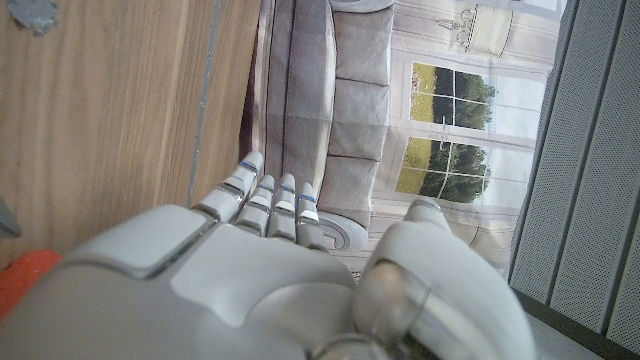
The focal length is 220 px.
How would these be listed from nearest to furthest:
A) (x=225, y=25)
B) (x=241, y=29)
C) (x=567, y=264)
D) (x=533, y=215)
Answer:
(x=225, y=25)
(x=241, y=29)
(x=567, y=264)
(x=533, y=215)

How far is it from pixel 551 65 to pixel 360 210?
0.699 metres

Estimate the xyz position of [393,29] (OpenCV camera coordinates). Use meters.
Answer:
(0.193, -0.401, 0.608)

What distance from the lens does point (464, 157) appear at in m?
0.632

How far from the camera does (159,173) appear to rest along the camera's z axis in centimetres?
24.6

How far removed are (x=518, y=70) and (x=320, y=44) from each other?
586mm

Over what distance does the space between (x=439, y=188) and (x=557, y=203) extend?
1.026 meters

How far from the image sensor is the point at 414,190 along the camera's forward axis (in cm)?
65.4

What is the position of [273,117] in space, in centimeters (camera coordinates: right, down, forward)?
(-12.9, -16.9, 57.7)

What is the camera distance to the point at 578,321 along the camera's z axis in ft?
3.414

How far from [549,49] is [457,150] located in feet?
1.325

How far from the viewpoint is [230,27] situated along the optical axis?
379 mm

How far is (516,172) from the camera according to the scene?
0.670 meters

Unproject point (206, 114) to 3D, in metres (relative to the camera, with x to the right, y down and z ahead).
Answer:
(-0.180, -0.104, 0.343)

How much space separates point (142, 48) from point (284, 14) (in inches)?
19.45

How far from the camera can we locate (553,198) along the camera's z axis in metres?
1.173

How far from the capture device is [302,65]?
0.571 m

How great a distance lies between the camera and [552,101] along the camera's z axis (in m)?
1.246

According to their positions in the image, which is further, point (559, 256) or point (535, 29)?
point (559, 256)

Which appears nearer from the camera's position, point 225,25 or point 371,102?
point 225,25

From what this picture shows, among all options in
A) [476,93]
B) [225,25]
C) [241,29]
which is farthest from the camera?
[476,93]

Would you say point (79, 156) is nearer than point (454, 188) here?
Yes

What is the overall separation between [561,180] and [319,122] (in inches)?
54.13
